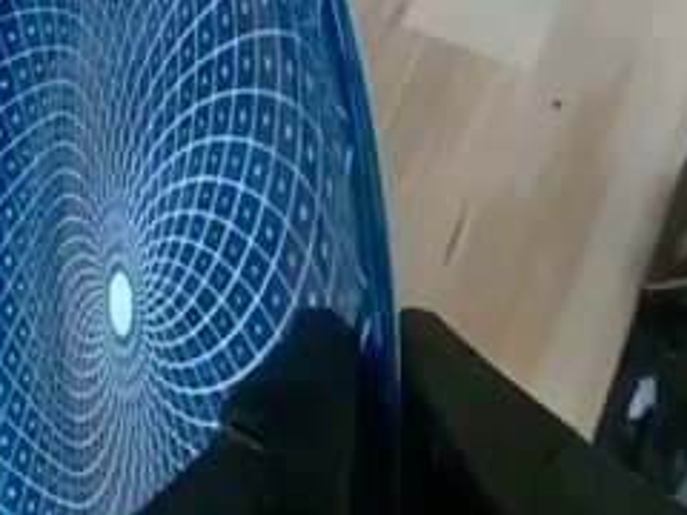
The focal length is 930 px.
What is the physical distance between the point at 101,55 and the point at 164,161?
0.031 m

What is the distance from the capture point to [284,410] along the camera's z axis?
3.10 inches

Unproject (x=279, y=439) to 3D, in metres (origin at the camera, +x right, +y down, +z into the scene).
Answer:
(-0.005, 0.014, 0.073)

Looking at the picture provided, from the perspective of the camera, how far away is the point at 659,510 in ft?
0.218

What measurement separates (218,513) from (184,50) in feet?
0.331

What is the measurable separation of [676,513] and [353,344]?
0.038 metres

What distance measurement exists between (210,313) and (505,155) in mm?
179

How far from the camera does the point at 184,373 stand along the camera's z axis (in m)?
0.155

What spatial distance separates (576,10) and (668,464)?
0.481 feet

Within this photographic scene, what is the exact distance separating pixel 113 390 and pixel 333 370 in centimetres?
9.9

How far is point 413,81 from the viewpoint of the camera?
30.8 cm

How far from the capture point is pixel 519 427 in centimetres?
7.8

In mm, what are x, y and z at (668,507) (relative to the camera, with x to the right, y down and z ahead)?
(22, 17, 67)

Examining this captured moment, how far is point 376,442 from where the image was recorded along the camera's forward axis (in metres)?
0.090

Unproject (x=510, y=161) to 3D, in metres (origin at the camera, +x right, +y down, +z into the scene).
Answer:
(0.053, -0.031, 0.305)

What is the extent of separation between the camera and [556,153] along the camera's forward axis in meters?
0.306

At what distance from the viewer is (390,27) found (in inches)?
12.21

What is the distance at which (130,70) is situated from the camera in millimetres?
163
